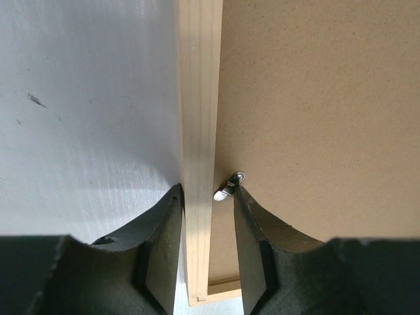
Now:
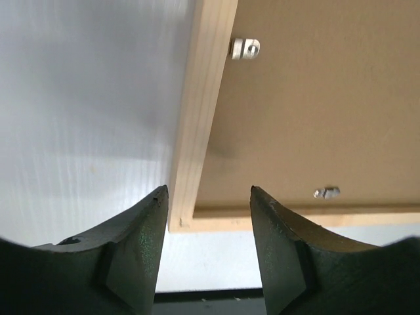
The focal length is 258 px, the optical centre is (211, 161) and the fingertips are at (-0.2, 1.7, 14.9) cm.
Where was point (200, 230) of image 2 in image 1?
[215, 302]
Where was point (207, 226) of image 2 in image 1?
[221, 298]
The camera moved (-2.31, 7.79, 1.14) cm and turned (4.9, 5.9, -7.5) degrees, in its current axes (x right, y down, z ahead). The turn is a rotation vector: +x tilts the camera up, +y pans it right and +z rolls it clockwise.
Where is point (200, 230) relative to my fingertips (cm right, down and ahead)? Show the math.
Match in image 1: (215, 302)
Lens distortion: small
Corrected for the turn = (215, 302) rotated by (-4.9, -5.9, 7.5) degrees = (167, 331)
Parallax in y = 331 - 230 = 101 px
Pixels from centre = 331 - 161 = 170 px
Depth = (focal length × move down - pixels from centre × move ahead) / parallax = (258 × 7.79 - 170 × 1.14) / 101 = (2009.82 - 193.8) / 101 = 1816.02 / 101 = 18.0 cm
Right of the camera = (x - centre x) × depth / focal length = (200 - 211) × 18.0 / 258 = -0.8 cm
Down from the camera = (y - centre y) × depth / focal length = (230 - 161) × 18.0 / 258 = 4.8 cm
From the fingertips = (right, down, depth) - fingertips = (-0.8, 4.8, 18.0) - (-0.2, 1.7, 14.9) = (-0.6, 3.1, 3.1) cm
Between the fingers? no
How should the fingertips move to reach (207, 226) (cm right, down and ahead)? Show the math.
Match in image 1: (221, 298)
Lens distortion: small
Corrected for the turn = (221, 298) rotated by (-4.9, -5.9, 7.5) degrees = (174, 327)
Parallax in y = 327 - 226 = 101 px
Pixels from centre = 327 - 161 = 166 px
Depth = (focal length × move down - pixels from centre × move ahead) / parallax = (258 × 7.79 - 166 × 1.14) / 101 = (2009.82 - 189.24) / 101 = 1820.58 / 101 = 18.0 cm
Right of the camera = (x - centre x) × depth / focal length = (207 - 211) × 18.0 / 258 = -0.3 cm
Down from the camera = (y - centre y) × depth / focal length = (226 - 161) × 18.0 / 258 = 4.5 cm
From the fingertips = (right, down, depth) - fingertips = (-0.3, 4.5, 18.0) - (-0.2, 1.7, 14.9) = (-0.1, 2.8, 3.1) cm
Between the fingers? no
